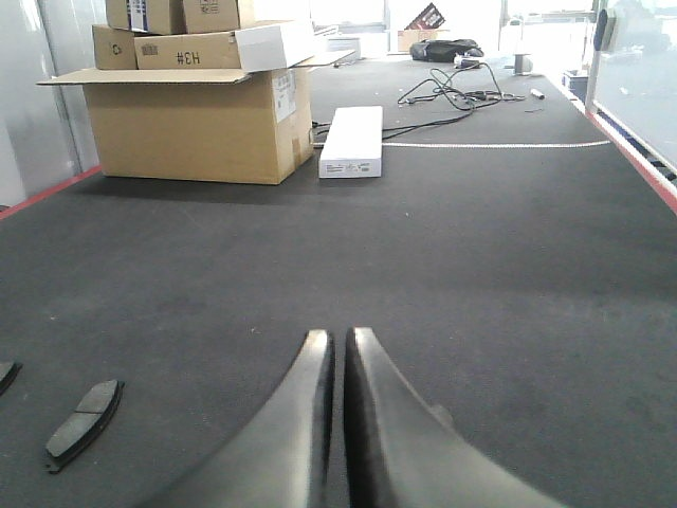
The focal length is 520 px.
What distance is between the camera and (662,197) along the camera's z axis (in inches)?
38.07

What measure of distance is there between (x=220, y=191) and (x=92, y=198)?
0.275 metres

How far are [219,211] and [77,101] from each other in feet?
1.972

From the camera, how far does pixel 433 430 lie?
0.082 m

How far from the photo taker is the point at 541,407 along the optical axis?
0.505 metres

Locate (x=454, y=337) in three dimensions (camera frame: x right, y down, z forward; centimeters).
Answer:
(13.7, 11.8, 61.5)

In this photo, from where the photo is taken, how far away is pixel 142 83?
40.25 inches

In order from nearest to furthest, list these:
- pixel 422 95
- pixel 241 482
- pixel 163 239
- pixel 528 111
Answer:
pixel 241 482 → pixel 163 239 → pixel 528 111 → pixel 422 95

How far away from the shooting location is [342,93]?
227.5 cm

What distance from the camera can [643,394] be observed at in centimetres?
51.5

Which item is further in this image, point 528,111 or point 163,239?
point 528,111

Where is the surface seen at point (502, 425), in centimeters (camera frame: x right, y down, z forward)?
(15.3, 17.5, 48.7)

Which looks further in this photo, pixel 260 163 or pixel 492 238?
pixel 260 163

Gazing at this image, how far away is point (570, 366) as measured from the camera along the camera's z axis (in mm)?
558

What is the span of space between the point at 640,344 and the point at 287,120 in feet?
2.684

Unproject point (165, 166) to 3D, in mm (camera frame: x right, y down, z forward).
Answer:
(-397, -162, 1210)

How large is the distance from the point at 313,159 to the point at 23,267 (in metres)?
0.697

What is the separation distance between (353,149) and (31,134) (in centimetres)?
73.9

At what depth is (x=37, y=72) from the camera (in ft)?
3.982

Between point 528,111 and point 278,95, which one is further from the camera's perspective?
point 528,111

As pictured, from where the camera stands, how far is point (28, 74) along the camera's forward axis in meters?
1.187

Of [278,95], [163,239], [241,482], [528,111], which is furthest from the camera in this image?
[528,111]

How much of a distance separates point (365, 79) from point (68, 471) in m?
2.418
